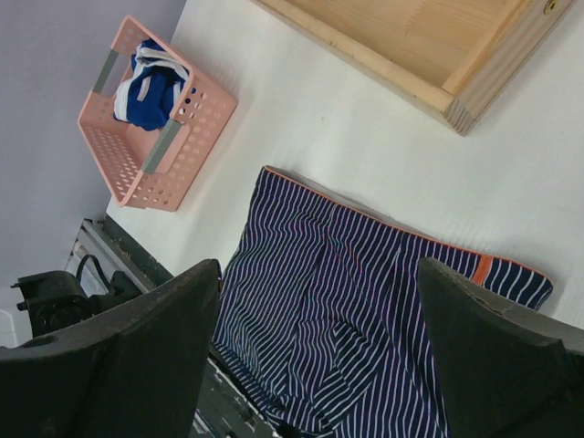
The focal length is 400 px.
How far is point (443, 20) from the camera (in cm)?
36.7
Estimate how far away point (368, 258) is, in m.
0.36
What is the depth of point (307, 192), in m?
0.42
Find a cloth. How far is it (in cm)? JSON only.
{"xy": [150, 91], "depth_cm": 59.6}
